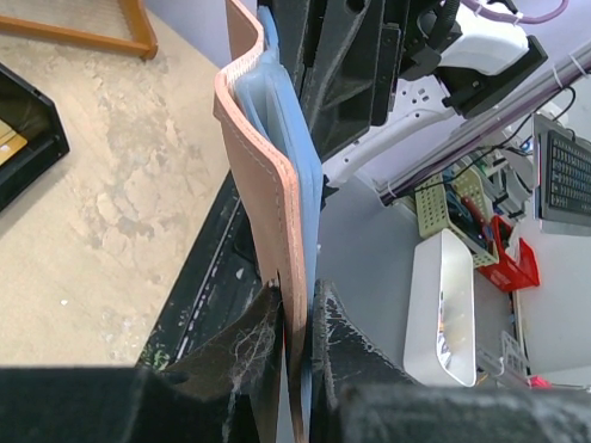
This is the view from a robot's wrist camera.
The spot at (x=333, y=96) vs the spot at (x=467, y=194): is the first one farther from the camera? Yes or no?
no
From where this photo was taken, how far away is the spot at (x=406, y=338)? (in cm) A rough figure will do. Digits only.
83
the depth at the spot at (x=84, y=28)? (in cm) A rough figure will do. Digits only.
70
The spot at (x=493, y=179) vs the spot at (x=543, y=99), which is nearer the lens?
spot at (x=543, y=99)
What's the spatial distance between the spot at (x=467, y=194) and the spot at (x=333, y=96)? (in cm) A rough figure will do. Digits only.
110
